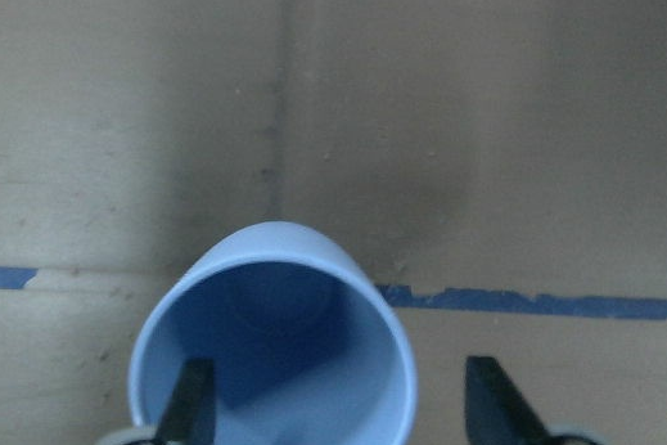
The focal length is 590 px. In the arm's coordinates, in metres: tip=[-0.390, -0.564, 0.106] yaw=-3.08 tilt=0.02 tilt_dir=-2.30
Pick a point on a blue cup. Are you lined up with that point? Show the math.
Blue cup: at (316, 387)
Spot straight below the gripper: (324, 277)
Offset right in the image ≈ -0.005 m
Offset up in the image ≈ -0.030 m
Image right, in the arm's axes = (cos(yaw), sin(yaw)) = (cos(-3.08), sin(-3.08)) = (-0.998, -0.062)
Image up, in the arm's axes = (-sin(yaw), cos(yaw)) = (0.062, -0.998)
Move = offset right × image right + offset up × image up = -0.005 × (-0.998, -0.062) + (-0.030) × (0.062, -0.998) = (0.003, 0.030) m
Goal = tip + move = (-0.390, -0.564) + (0.003, 0.030) = (-0.387, -0.534) m
Length of the move = √(0.003² + 0.030²) = 0.030 m
Lined up (within 0.02 m)? 0.030 ≥ 0.02, so no
